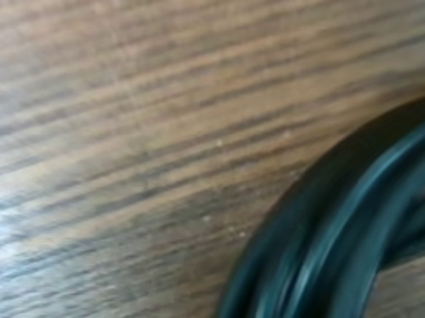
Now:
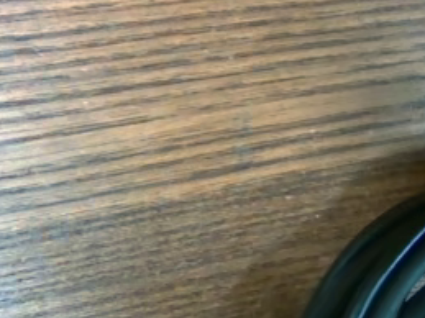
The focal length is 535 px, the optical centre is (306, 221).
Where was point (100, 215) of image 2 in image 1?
[8, 265]
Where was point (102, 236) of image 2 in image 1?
[14, 287]
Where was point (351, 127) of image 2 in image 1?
[263, 133]
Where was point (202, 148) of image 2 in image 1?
[102, 180]
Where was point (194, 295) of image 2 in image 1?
out of view
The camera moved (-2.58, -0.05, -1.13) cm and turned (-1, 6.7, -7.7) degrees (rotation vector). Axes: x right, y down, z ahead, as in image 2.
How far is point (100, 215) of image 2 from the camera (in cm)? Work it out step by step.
Same point in image 1: (8, 265)
Lens distortion: small
Corrected for the turn = (8, 265) rotated by (1, -6.7, 7.7) degrees = (-83, 211)
Disparity in x = -83 - 100 = -183 px
Pixels from centre = -83 - 306 = -389 px
Depth = (focal length · move right - pixels from centre · move ahead) / disparity = (535 · (-2.58) - (-389) · (-1.13)) / (-183) = (-1380.3 - 439.57) / (-183) = -1819.87 / (-183) = 9.9 cm
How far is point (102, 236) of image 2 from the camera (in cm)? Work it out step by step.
Same point in image 1: (14, 287)
Lens distortion: small
Corrected for the turn = (14, 287) rotated by (1, -6.7, 7.7) degrees = (-79, 235)
Disparity in x = -79 - 102 = -181 px
Pixels from centre = -79 - 306 = -385 px
Depth = (focal length · move right - pixels from centre · move ahead) / disparity = (535 · (-2.58) - (-385) · (-1.13)) / (-181) = (-1380.3 - 435.05) / (-181) = -1815.35 / (-181) = 10.0 cm
